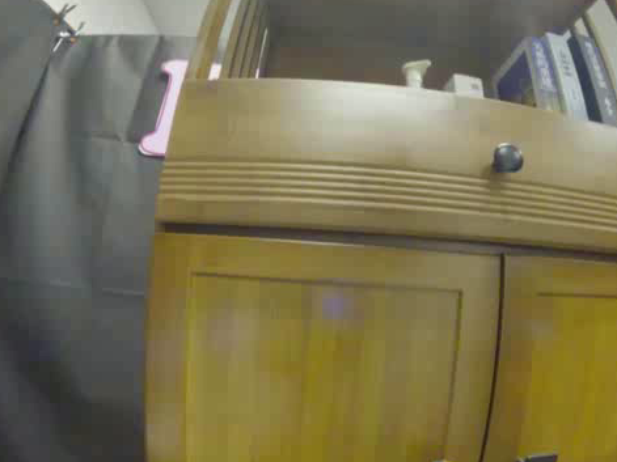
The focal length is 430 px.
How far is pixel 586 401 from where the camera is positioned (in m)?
0.22

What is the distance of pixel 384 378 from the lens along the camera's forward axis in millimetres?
232

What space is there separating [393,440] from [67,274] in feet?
1.97

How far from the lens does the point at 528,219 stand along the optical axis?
244mm

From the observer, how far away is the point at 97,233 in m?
0.63

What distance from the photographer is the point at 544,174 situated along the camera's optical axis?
251 millimetres

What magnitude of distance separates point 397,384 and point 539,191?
0.17 metres

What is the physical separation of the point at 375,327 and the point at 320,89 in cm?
17.5

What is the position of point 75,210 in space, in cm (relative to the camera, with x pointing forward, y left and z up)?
(63.6, 39.6, 5.0)

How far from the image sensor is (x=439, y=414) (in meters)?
0.23

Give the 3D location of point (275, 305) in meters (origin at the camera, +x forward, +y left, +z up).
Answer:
(0.239, 0.019, -0.049)

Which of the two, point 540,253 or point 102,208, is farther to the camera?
point 102,208

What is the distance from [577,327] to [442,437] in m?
0.12

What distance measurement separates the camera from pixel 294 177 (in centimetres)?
24.7

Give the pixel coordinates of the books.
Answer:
[561, 73]

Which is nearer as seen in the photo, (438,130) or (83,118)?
(438,130)

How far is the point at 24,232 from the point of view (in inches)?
24.28
